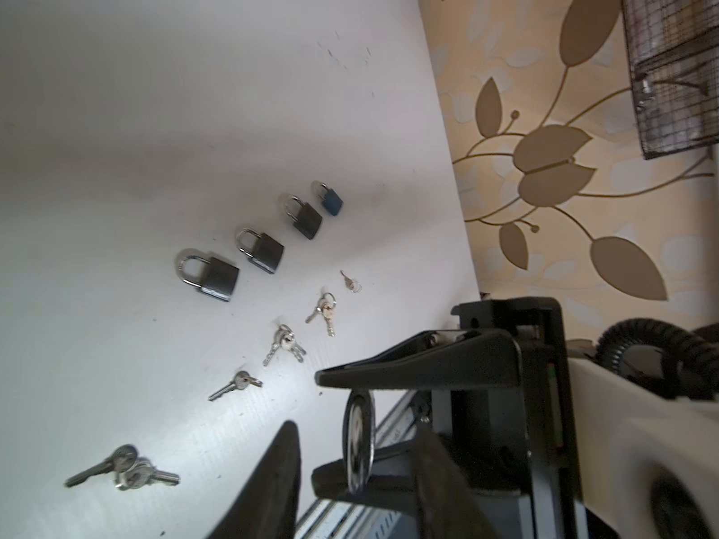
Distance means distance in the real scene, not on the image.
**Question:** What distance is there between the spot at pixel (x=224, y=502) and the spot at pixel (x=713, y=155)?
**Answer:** The straight-line distance between the spot at pixel (x=224, y=502) and the spot at pixel (x=713, y=155) is 807mm.

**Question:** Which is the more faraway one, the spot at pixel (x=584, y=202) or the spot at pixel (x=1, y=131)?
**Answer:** Of the spot at pixel (x=584, y=202) and the spot at pixel (x=1, y=131), the more distant from the viewpoint is the spot at pixel (x=584, y=202).

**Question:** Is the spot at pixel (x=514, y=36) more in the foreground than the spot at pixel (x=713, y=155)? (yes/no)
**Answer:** no

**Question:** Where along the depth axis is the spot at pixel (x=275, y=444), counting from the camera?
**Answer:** From the lens, the spot at pixel (x=275, y=444) is about 82mm away.

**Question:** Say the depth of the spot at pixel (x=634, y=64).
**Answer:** From where the picture was taken, the spot at pixel (x=634, y=64) is about 413mm away.

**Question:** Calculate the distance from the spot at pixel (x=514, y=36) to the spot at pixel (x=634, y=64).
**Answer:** The vector from the spot at pixel (x=514, y=36) to the spot at pixel (x=634, y=64) has a length of 263mm.

